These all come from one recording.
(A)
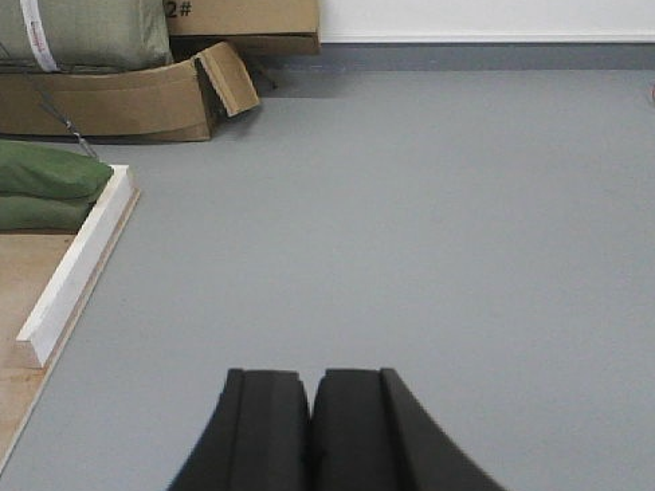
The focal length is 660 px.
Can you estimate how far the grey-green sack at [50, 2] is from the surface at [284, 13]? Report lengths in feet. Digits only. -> 2.3
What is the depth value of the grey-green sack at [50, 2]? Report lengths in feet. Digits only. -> 6.0
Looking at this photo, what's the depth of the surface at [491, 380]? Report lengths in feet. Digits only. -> 4.3
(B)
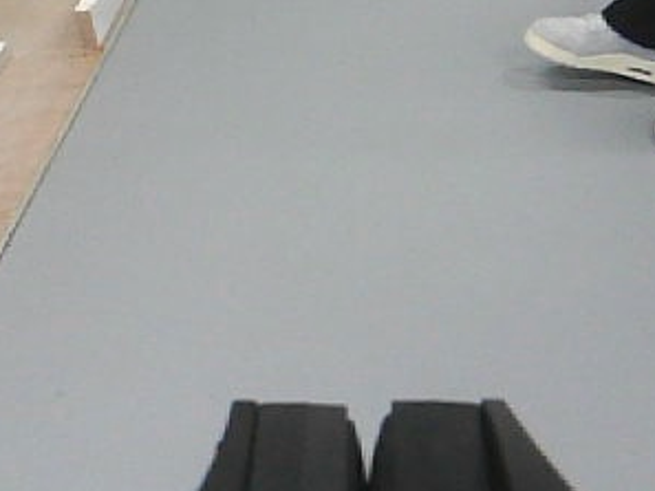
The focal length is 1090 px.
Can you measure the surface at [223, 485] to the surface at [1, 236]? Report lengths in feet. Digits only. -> 5.1
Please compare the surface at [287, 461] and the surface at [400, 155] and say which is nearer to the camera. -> surface at [287, 461]
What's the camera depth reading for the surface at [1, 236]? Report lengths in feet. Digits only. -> 5.3
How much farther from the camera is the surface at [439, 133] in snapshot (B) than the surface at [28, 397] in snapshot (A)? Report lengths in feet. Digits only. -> 1.8
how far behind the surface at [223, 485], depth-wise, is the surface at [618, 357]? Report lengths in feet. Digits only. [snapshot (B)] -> 4.1
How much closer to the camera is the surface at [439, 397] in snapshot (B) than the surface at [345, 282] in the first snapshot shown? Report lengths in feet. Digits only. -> 0.8
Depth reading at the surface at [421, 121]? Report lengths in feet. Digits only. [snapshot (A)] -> 7.2
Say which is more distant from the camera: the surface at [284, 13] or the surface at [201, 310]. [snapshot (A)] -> surface at [284, 13]
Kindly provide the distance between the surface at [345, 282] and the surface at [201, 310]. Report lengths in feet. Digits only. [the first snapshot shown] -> 1.1
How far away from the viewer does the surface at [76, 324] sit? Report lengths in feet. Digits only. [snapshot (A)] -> 4.7
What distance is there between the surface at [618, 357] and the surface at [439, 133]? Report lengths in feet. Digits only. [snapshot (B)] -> 1.9
